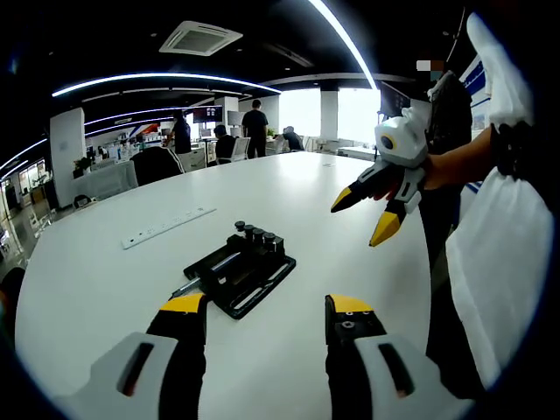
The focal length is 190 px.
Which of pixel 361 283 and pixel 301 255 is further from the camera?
pixel 301 255

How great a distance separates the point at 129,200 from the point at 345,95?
18.375ft

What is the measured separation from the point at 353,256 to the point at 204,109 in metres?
3.727

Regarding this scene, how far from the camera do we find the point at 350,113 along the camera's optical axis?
4.310m

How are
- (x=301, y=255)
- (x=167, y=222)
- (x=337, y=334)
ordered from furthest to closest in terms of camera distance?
(x=167, y=222) → (x=301, y=255) → (x=337, y=334)

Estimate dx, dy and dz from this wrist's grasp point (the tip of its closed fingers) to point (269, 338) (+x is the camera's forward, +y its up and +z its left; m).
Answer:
(0.070, -0.093, 0.007)

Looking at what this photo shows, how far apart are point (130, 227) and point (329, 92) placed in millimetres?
5862

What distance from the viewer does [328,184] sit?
779 millimetres

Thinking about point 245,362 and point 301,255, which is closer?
point 245,362

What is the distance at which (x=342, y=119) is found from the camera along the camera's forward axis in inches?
177.86

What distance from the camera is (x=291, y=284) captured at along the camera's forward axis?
0.889 ft

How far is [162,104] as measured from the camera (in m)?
5.142

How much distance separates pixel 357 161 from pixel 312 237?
1414mm

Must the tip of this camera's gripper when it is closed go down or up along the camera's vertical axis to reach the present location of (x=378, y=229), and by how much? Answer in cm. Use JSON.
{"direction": "up", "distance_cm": 3.7}

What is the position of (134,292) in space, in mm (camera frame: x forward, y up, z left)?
(222, -134, 232)

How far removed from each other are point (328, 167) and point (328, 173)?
0.670ft

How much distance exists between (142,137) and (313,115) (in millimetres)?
5991

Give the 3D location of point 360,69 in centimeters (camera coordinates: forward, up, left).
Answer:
(315.1, 355.2, -219.2)

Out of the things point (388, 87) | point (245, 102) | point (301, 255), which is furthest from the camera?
point (245, 102)

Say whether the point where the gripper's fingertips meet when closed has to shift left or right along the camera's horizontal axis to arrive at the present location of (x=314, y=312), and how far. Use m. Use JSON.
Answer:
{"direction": "right", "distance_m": 0.053}

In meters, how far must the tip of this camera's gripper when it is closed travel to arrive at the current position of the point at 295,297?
0.151

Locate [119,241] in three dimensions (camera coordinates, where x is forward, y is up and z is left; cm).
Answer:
(34.8, -7.5, 39.3)

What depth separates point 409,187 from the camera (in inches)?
7.83

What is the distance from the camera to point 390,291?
0.771 ft

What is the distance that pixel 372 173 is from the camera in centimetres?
25.2

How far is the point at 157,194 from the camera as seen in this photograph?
670mm

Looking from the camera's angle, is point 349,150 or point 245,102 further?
point 245,102
